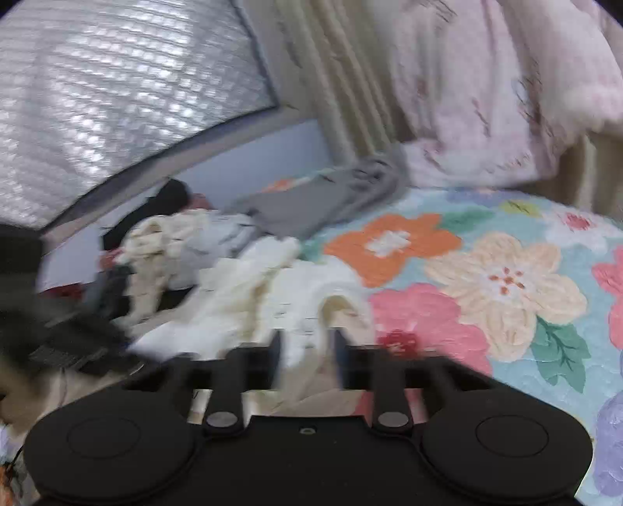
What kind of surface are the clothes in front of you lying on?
They are piled on and beside a light blue quilted cover with big flowers.
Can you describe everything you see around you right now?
A pile of loose clothing in cream, grey, black and dark red lies beside a quilted cover with large colourful flowers on light blue. Behind it are a window covered by a silvery textured panel, a beige curtain and some pale pink patterned fabric. My black gripper is in the foreground at the bottom of the view.
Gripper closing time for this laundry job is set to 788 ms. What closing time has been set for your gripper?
788 ms
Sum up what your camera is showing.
My black gripper is in front of a heap of rumpled clothes on a floral quilted cover, next to a window covered with a silvery panel.
Range to the silvery bubble-textured panel at pixel (x=117, y=97)? No need to be exact.
807mm
What distance separates the spot at pixel (x=69, y=373) from the camera? No need to be exact.
127mm
I'm trying to figure out how much farther back the spot at pixel (x=62, y=260) is than the spot at pixel (x=182, y=369). Any idea? No need to be exact.
836mm
Please tell me the depth of the spot at pixel (x=277, y=172) as seen from the camera. No need to be exact.
1197mm
